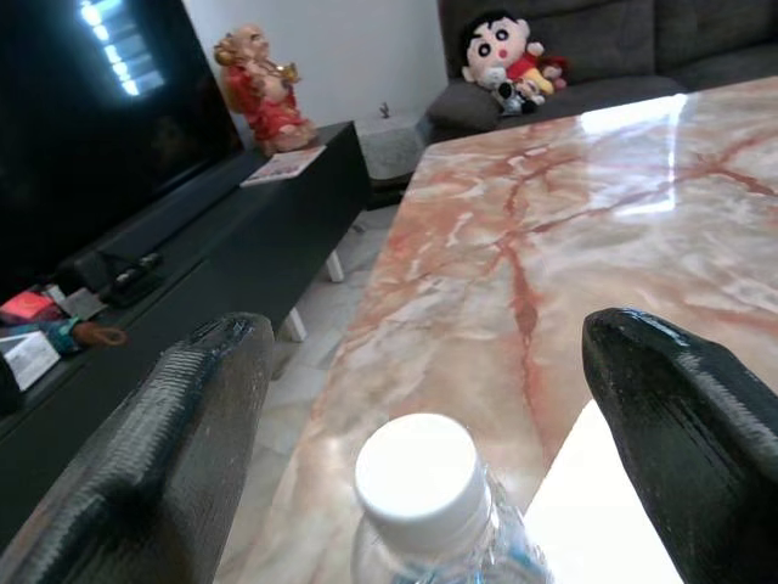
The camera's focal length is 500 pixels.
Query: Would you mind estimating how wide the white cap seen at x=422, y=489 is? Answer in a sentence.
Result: My estimate is 0.028 m.
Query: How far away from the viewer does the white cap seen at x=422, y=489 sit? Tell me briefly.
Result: Close to 0.107 m.
